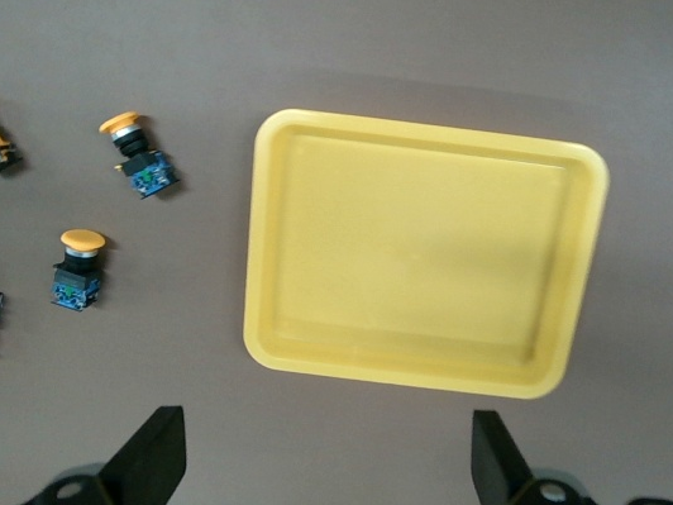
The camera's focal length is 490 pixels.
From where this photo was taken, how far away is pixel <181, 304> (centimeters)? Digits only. 53.8
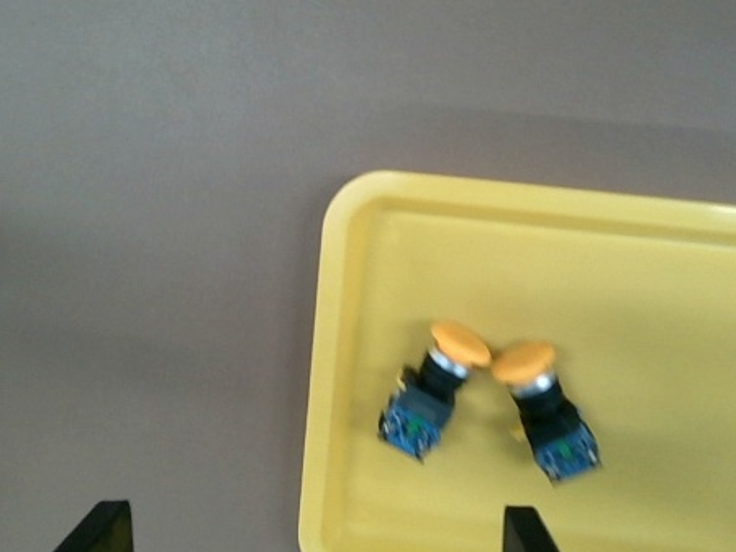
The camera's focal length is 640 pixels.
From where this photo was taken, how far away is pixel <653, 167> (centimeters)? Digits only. 36.3
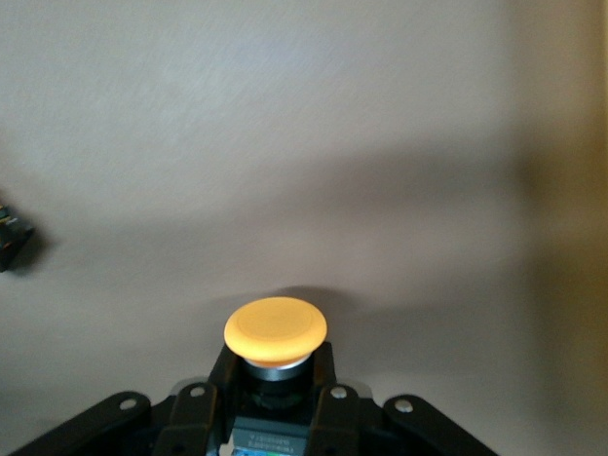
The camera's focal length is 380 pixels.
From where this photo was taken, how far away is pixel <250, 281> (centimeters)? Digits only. 18.1
